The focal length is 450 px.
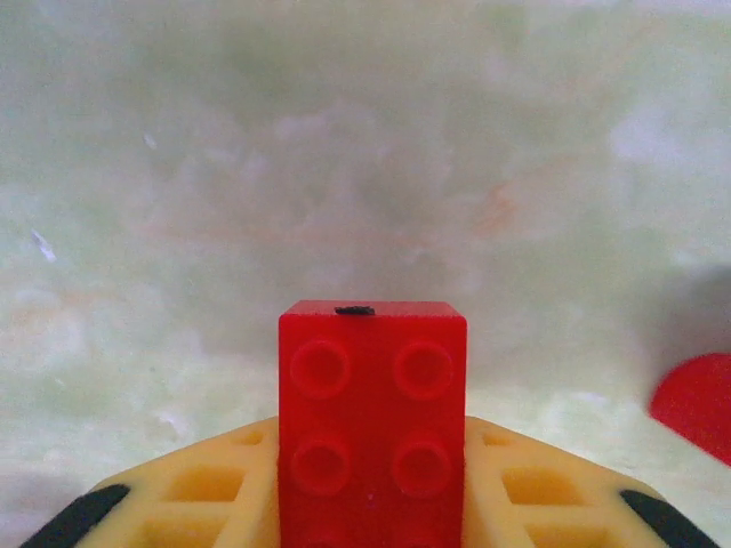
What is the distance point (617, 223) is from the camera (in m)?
0.12

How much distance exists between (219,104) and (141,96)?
0.02 m

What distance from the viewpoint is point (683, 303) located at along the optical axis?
0.389 feet

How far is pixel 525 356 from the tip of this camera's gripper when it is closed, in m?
0.05

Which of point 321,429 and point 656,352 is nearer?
point 321,429

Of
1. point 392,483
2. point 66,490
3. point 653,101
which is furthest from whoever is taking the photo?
point 66,490

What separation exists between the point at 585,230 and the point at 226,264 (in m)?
0.10

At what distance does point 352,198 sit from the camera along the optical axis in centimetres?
12.4

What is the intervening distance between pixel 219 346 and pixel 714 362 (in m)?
0.13

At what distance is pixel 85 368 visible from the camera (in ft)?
0.44

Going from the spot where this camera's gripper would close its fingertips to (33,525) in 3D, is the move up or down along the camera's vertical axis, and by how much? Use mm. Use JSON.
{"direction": "down", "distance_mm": 48}

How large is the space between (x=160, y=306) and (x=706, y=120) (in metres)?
0.16

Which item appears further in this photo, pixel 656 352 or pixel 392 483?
pixel 656 352

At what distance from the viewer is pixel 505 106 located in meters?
0.12

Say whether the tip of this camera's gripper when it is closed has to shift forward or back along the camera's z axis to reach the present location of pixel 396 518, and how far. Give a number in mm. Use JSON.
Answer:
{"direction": "back", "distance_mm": 23}

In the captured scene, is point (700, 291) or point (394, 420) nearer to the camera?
point (394, 420)

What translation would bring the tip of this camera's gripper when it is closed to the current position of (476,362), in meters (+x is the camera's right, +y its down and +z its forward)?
(0.030, -0.005, 0.029)

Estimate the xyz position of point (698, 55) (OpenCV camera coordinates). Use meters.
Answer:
(0.086, -0.056, 0.115)

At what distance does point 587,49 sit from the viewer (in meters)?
0.12

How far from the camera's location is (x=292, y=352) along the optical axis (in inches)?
2.86

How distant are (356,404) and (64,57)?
0.13 m

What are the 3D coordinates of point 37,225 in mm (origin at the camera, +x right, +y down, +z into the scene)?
(-98, -14, 132)

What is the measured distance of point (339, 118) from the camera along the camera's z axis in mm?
123

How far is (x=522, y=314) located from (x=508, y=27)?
7.7 cm

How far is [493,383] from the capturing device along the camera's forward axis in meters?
0.12

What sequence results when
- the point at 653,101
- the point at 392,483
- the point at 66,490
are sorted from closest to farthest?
the point at 392,483
the point at 653,101
the point at 66,490

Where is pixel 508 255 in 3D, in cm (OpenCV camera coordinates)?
(3.9, -0.5, 12.2)
